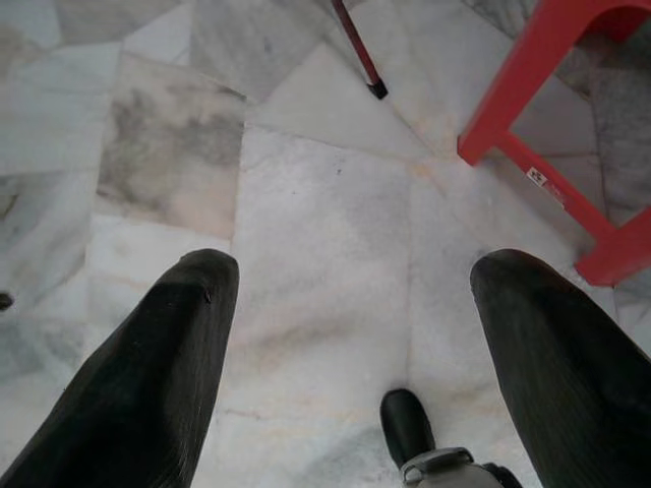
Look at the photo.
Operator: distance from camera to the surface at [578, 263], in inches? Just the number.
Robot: 25.9
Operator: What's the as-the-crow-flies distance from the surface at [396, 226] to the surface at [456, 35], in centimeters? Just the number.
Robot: 39.9
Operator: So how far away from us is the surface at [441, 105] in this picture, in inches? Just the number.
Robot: 30.0
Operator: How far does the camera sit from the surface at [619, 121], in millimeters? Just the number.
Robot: 716
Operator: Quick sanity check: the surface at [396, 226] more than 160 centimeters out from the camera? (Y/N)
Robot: N.
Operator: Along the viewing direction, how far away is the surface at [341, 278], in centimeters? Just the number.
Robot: 72.3
